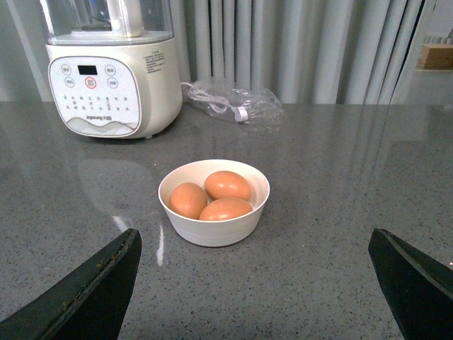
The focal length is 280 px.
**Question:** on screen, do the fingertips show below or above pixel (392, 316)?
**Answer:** Above

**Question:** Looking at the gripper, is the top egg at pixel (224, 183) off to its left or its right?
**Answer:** Left

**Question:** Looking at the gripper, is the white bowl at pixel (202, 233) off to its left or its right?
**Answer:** Left

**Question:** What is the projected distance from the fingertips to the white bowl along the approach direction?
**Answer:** 12.8 cm

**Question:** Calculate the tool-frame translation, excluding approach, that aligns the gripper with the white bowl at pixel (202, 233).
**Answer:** 3.2 cm to the left; 11.4 cm down

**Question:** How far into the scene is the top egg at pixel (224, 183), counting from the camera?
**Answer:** 32.3 cm

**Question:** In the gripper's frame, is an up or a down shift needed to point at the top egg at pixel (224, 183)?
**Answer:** Down

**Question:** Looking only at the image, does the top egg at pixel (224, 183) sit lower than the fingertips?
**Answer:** No

